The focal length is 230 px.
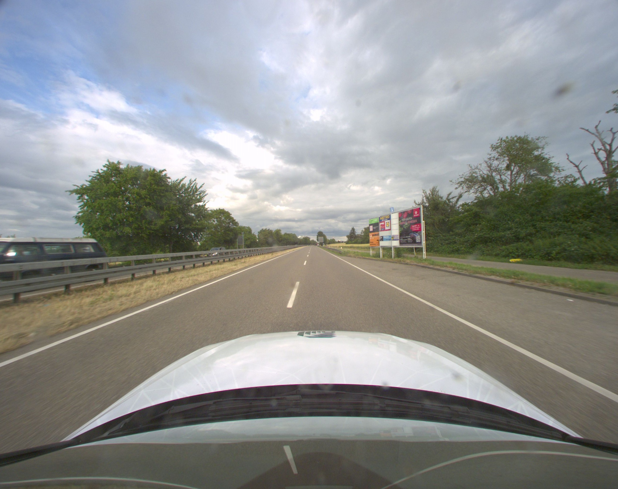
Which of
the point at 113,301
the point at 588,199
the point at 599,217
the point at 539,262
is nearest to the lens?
the point at 113,301

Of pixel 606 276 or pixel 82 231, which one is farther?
pixel 82 231

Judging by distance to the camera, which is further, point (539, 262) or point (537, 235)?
point (537, 235)

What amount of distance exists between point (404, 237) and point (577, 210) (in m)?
9.59

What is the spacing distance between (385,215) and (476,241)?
7.71m

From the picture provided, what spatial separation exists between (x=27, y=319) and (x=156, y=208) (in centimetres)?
2524

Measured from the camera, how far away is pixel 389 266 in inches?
594

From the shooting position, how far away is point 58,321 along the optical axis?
14.8ft

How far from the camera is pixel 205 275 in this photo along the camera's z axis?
36.3ft

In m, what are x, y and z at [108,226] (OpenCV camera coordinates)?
(-20.69, -1.67, 23.33)

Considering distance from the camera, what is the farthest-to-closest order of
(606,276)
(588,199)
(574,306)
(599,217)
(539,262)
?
(588,199) → (599,217) → (539,262) → (606,276) → (574,306)

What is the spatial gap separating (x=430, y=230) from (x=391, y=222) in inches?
386

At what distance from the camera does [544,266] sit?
36.4ft

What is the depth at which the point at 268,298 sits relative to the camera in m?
6.73

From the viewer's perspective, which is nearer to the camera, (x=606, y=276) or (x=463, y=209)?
(x=606, y=276)

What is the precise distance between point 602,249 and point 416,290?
9.82 m

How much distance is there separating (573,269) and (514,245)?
5.62 m

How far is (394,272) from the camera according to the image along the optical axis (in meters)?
12.0

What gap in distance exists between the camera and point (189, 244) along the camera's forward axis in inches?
1375

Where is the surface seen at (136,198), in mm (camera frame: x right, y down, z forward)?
(-19007, -4726, 24790)

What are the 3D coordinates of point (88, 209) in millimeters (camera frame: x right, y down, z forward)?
(-21381, -3200, 22011)

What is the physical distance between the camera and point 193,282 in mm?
9303

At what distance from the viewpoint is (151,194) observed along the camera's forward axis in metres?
25.3
